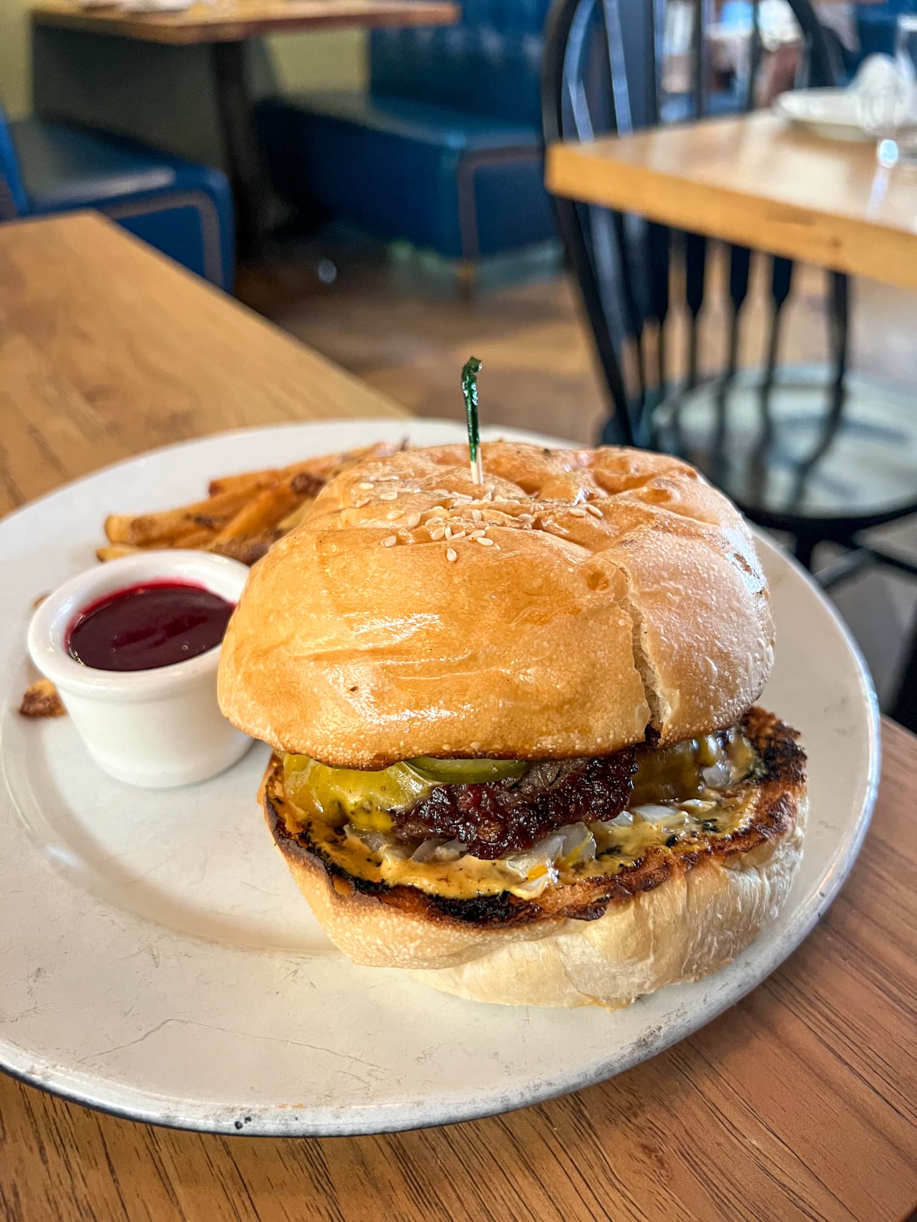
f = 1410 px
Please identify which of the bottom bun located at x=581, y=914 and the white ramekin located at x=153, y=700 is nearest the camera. the bottom bun
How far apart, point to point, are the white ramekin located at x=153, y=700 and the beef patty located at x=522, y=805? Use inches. about 4.1 in
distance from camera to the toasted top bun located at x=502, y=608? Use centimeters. about 28.5 cm
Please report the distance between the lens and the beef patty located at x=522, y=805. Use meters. about 0.296 m
